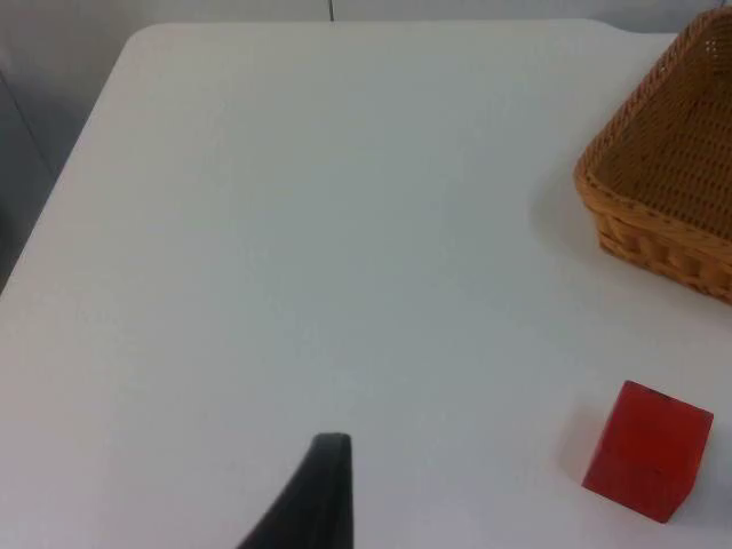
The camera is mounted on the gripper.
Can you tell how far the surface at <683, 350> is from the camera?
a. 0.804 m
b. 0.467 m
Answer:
b. 0.467 m
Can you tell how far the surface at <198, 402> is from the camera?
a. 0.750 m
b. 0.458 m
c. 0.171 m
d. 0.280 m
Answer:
b. 0.458 m
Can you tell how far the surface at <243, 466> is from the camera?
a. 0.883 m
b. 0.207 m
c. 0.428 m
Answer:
c. 0.428 m
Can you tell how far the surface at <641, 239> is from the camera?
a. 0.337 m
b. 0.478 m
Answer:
b. 0.478 m
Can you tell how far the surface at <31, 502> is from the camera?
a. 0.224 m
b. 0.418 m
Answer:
b. 0.418 m
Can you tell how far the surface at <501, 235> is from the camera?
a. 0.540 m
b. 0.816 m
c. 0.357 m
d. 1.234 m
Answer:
a. 0.540 m
